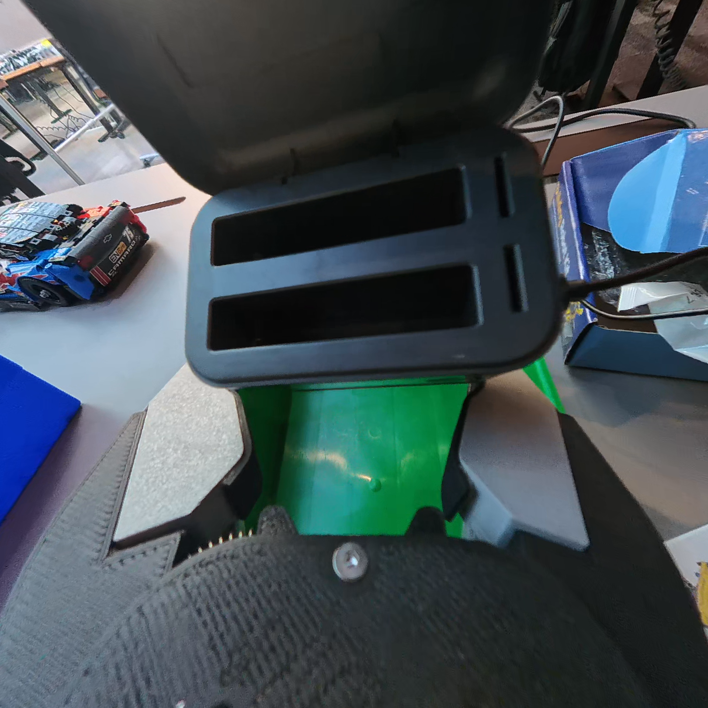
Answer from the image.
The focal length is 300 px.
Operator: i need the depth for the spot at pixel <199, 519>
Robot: 60 millimetres.
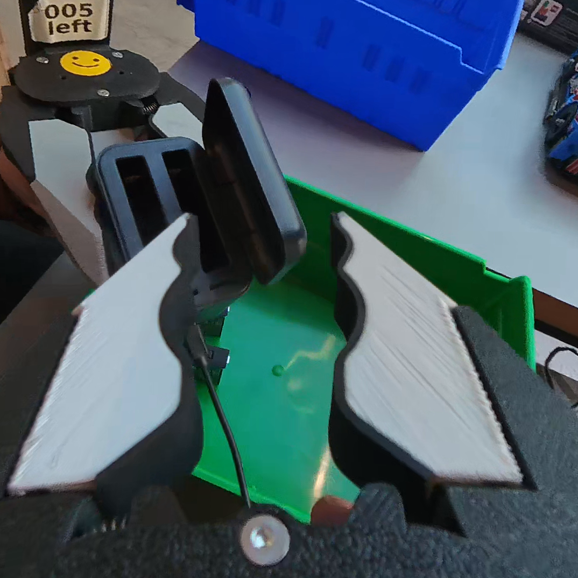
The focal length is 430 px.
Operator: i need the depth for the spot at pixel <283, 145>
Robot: 382 millimetres.
